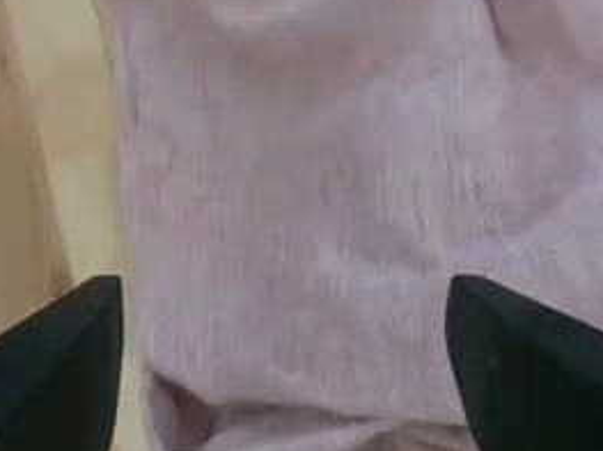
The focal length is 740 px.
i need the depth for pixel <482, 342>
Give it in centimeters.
9.6
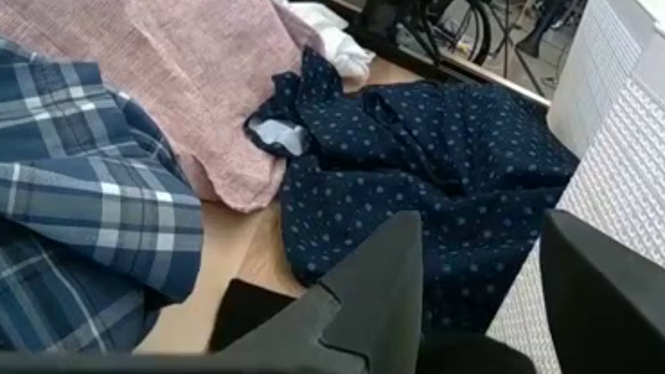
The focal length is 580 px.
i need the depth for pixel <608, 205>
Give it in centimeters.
21.8
